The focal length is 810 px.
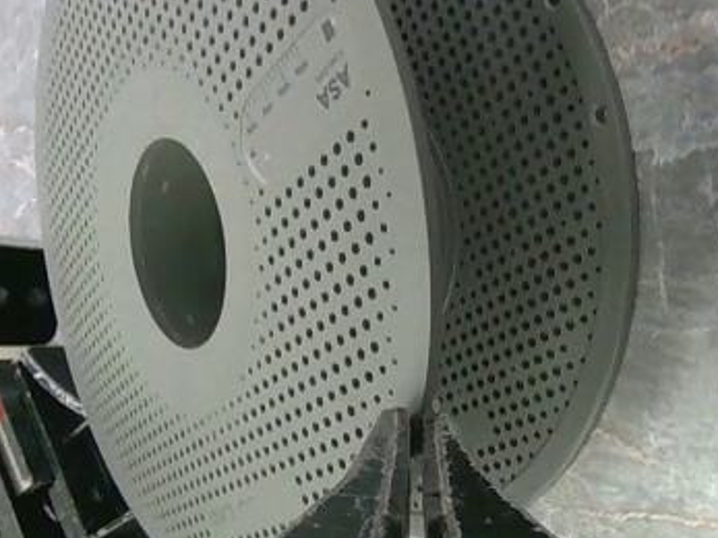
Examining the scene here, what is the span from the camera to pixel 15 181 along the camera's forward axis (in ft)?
1.75

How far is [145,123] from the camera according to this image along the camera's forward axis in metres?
0.22

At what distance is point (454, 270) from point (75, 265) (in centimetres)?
12.6

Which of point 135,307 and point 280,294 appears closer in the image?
point 280,294

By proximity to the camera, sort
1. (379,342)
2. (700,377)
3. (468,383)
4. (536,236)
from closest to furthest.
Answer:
(379,342) < (700,377) < (536,236) < (468,383)

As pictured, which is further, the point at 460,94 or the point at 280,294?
the point at 460,94

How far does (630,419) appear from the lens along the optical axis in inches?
7.32

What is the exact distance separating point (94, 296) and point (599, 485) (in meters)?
0.16

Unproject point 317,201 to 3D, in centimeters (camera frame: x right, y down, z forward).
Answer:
(-0.8, -1.3, 16.2)

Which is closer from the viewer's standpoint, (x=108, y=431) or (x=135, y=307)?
(x=135, y=307)

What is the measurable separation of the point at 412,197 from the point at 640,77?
0.07 metres

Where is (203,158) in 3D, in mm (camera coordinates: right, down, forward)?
(-36, -26, 195)

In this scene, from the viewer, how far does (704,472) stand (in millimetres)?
172

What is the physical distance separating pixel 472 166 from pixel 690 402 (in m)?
0.08

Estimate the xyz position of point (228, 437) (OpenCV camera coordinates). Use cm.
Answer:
(-3.2, 4.2, 20.2)

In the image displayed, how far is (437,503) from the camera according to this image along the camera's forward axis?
0.317 ft

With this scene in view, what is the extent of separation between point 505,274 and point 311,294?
0.202 feet

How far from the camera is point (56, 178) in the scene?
271 mm

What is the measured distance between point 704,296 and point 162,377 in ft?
0.47

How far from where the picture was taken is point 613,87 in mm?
179

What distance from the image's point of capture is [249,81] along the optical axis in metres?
0.18

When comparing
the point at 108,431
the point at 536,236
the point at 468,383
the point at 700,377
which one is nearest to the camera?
the point at 700,377

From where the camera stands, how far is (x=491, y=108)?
20.8cm
